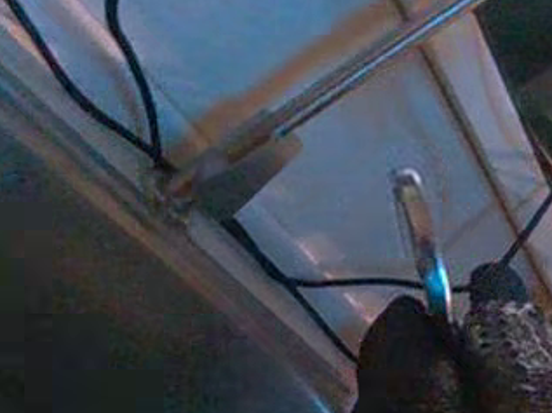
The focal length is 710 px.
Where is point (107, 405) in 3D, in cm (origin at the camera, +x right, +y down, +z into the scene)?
(-10.4, 12.4, 44.9)

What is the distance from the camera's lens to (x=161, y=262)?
1.391 feet

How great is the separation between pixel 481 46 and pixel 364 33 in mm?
79

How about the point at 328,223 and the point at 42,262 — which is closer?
the point at 42,262

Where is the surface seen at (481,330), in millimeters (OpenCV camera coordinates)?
(23, 14, 75)

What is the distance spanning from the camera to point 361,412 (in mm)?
69

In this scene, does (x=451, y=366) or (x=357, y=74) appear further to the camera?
(x=357, y=74)

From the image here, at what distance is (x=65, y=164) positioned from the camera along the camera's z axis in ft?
1.253

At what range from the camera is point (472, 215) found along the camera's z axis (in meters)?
0.596

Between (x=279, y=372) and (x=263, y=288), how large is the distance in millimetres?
71

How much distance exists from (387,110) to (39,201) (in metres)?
0.247

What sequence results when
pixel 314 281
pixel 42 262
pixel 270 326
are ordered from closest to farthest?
pixel 42 262 < pixel 270 326 < pixel 314 281

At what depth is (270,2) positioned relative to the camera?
0.447 metres

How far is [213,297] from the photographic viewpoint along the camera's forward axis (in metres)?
0.449

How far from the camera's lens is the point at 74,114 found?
1.402 feet

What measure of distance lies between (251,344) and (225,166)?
0.124 meters

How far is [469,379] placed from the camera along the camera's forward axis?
0.229ft
